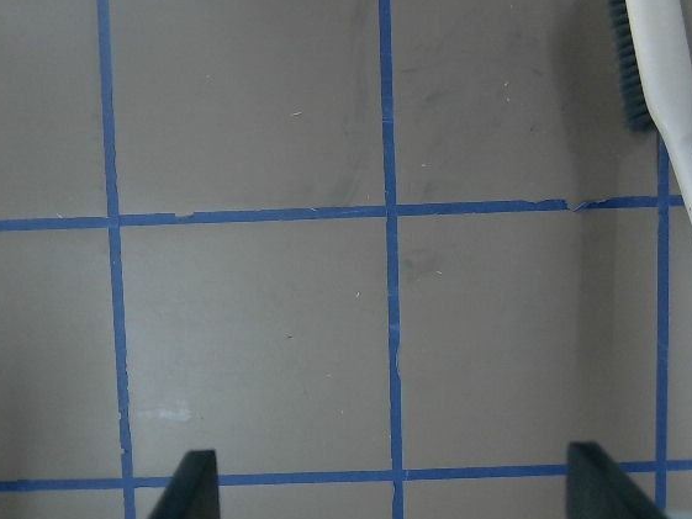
Relative to the camera, the surface at x=667, y=134 sits at a depth of 440 mm.
Relative to the camera, the surface at x=233, y=0 sits at a depth of 487 mm.
As far as I can tell, the surface at x=514, y=347 is 509 mm from the camera.
The surface at x=591, y=210 is at a depth of 499 mm.
